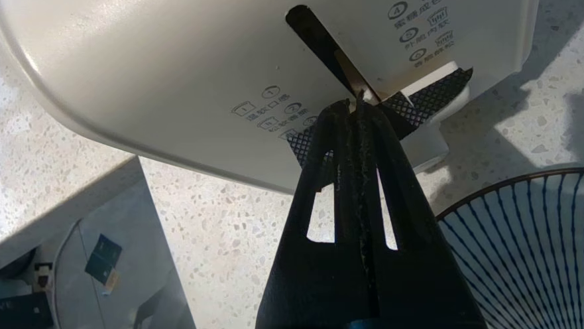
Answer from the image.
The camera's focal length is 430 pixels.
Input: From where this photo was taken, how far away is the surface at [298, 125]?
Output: 4.7 inches
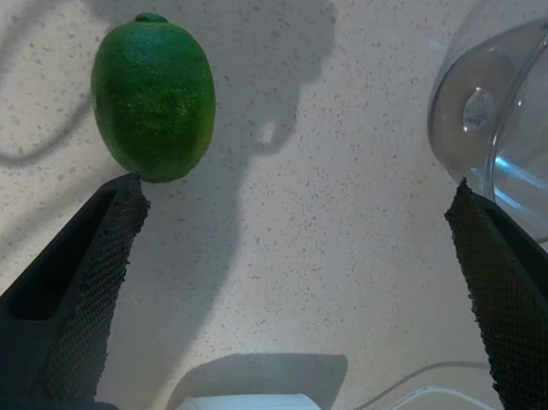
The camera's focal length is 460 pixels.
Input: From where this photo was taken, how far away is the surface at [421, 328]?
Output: 19.4 inches
